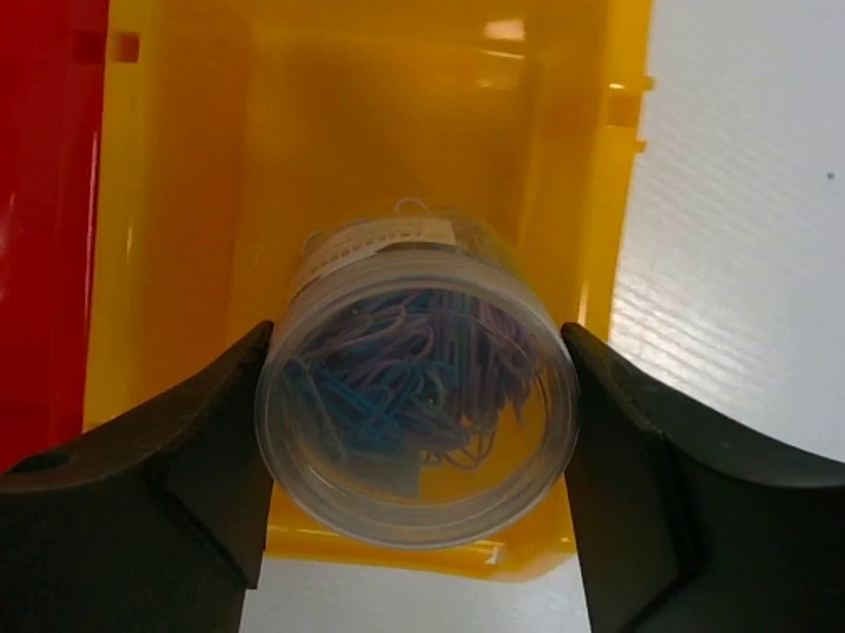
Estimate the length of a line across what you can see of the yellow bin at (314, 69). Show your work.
Actual size ≈ 12.0 cm
Opposite edges: (103, 156), (626, 189)
Apparent size = √((626 - 103)² + (189 - 156)²) = 524 px
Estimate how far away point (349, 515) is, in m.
0.122
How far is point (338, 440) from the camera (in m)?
0.123
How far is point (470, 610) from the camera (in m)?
0.236
